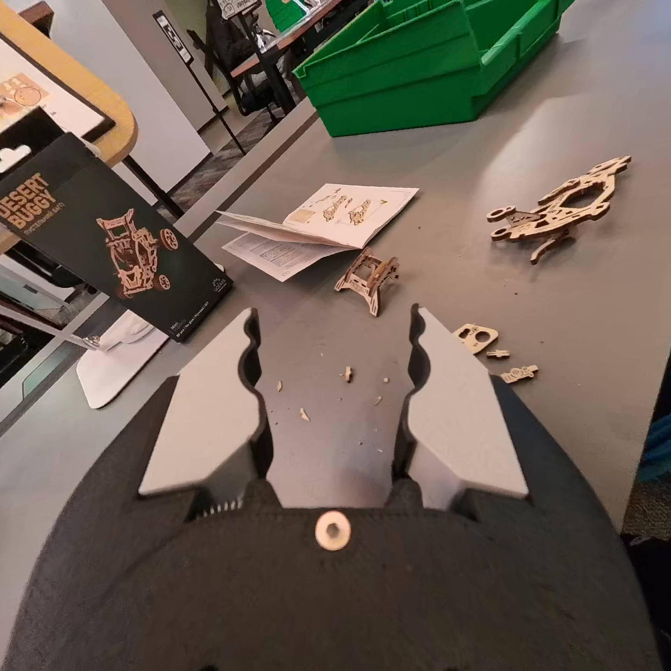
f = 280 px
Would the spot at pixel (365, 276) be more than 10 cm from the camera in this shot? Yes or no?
yes

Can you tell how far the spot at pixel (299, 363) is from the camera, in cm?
approximately 22.7 cm

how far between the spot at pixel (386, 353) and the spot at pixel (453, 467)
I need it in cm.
approximately 13.6 cm

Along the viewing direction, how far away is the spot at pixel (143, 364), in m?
approximately 0.330 m

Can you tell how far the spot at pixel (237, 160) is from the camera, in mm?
approximately 3619 mm

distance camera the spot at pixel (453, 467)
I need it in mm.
approximately 63 mm

